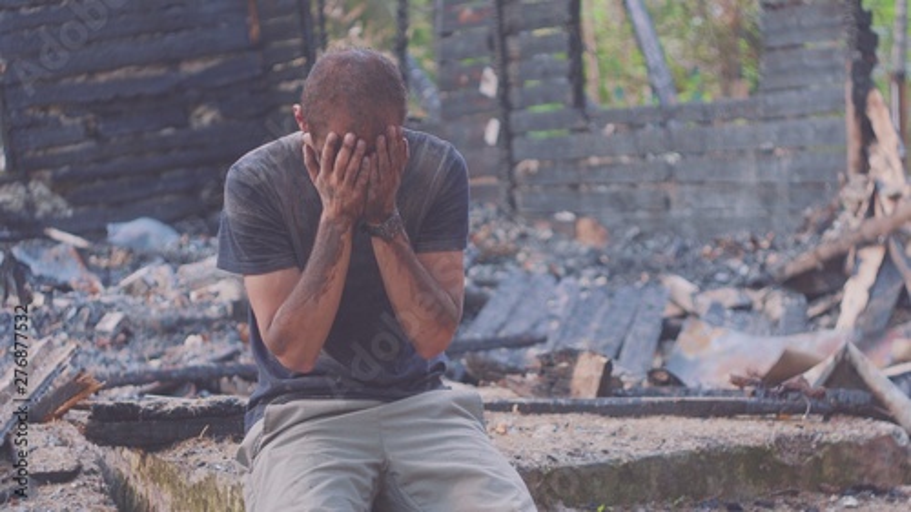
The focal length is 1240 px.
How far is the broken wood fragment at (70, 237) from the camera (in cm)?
1039.1
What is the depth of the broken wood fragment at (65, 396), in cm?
452.0
